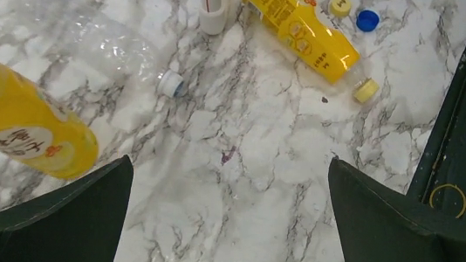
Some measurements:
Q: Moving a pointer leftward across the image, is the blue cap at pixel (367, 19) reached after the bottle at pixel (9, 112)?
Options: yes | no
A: no
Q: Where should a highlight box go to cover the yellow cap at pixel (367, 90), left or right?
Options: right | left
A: right
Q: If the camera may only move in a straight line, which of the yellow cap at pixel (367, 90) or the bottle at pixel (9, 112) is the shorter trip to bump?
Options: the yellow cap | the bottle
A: the bottle
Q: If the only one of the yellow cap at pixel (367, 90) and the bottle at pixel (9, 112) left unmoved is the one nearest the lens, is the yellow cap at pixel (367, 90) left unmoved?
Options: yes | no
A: no
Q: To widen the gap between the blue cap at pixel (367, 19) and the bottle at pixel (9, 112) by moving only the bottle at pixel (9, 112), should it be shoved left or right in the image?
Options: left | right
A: left
